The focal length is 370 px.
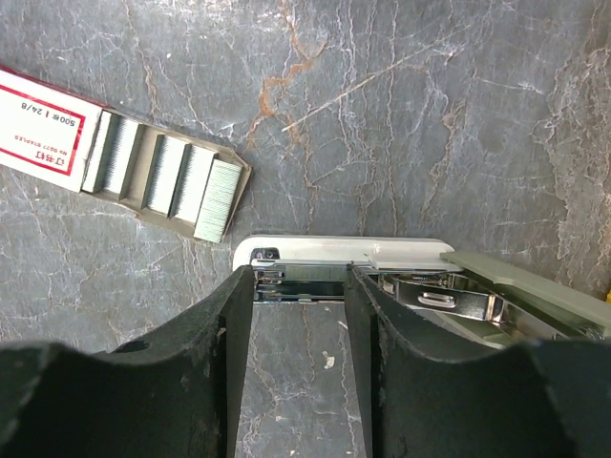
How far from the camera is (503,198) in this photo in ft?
0.587

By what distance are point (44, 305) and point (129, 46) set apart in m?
0.134

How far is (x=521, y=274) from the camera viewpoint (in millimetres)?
139

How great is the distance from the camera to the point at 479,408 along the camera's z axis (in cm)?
4.6

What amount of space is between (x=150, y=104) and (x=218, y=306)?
107mm

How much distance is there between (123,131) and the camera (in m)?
0.162

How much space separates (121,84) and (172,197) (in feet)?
0.175

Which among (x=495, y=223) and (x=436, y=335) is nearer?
(x=436, y=335)

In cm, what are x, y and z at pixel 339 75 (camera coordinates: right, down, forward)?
(1.6, -6.7, 16.2)

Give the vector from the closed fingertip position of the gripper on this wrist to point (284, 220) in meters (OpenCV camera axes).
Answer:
(-0.007, -0.022, 0.030)

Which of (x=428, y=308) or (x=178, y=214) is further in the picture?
(x=178, y=214)

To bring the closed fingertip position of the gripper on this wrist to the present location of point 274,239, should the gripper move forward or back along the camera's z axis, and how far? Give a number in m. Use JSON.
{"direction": "forward", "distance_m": 0.025}

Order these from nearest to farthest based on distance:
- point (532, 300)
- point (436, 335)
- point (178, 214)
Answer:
1. point (436, 335)
2. point (532, 300)
3. point (178, 214)

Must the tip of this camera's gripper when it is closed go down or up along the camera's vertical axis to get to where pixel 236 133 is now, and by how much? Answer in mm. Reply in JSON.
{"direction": "up", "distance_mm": 62}

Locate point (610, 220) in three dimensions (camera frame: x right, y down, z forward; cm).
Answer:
(15.2, -0.4, 18.3)

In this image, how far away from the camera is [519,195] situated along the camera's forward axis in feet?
0.586

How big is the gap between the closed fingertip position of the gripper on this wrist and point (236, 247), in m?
0.046

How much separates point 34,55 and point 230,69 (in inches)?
3.25

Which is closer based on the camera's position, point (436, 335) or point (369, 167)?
point (436, 335)

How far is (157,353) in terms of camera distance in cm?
6.9

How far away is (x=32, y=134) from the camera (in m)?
0.150

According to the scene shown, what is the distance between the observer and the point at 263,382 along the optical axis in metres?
0.203

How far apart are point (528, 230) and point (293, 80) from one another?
0.442ft

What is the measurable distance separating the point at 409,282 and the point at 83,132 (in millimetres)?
151

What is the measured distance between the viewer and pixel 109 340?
0.636 feet

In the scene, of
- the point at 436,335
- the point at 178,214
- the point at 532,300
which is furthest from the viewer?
the point at 178,214

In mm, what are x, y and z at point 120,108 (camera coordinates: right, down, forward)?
(-81, -53, 163)
